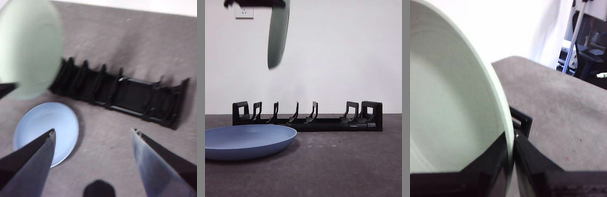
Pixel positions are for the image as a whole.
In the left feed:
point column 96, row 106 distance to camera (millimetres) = 572
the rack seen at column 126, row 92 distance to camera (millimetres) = 563
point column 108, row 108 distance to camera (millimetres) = 548
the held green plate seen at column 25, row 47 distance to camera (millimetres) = 344
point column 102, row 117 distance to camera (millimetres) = 552
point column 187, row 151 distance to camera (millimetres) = 463
